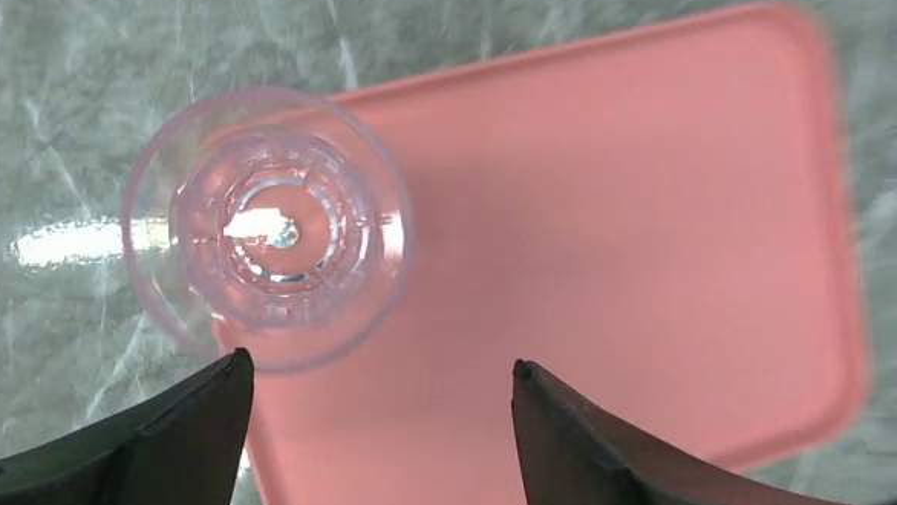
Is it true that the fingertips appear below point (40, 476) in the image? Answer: no
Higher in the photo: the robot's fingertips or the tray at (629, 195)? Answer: the tray at (629, 195)
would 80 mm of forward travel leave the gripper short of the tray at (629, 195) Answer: yes
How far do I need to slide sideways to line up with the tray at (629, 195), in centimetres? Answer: 11.1 cm right
